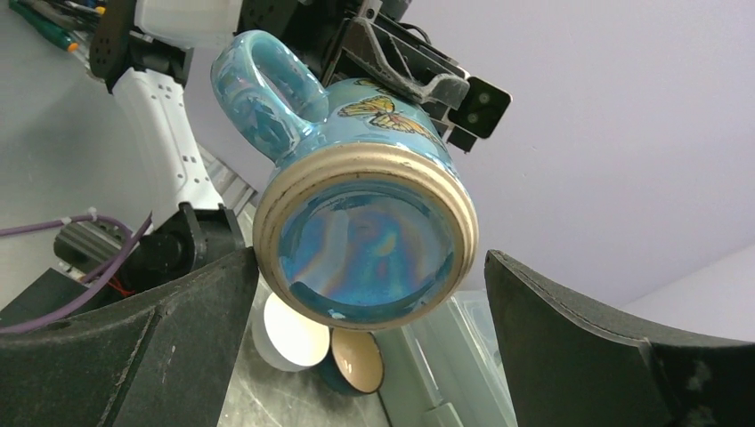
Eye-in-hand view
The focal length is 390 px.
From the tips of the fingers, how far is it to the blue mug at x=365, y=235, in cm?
1.1 centimetres
